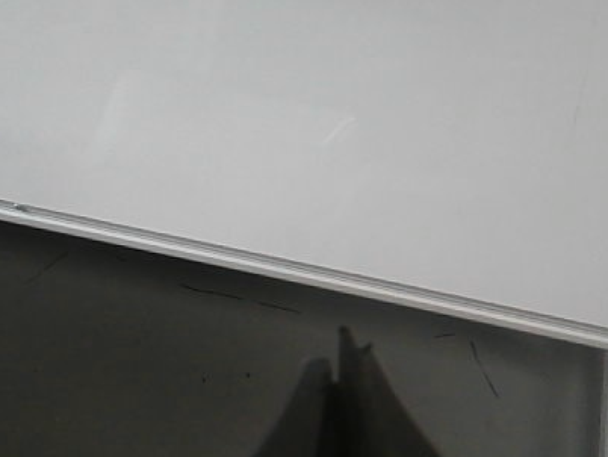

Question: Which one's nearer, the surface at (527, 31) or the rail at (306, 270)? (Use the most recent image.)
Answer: the surface at (527, 31)

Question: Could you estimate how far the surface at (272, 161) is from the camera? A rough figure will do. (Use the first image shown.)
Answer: 47 cm

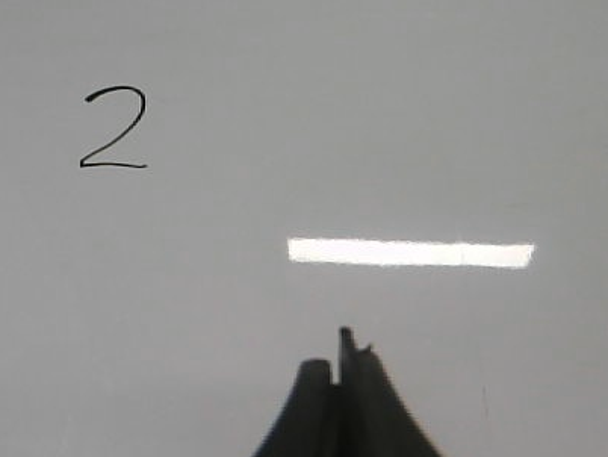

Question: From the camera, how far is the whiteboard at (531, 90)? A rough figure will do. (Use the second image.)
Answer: 38 cm

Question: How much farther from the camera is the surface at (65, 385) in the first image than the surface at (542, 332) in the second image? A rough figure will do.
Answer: 82 cm

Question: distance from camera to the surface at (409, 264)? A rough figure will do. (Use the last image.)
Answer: 37 cm

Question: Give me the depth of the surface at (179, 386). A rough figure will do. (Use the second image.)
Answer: 37 cm

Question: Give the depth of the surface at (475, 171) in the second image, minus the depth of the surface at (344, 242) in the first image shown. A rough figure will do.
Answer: -12 cm

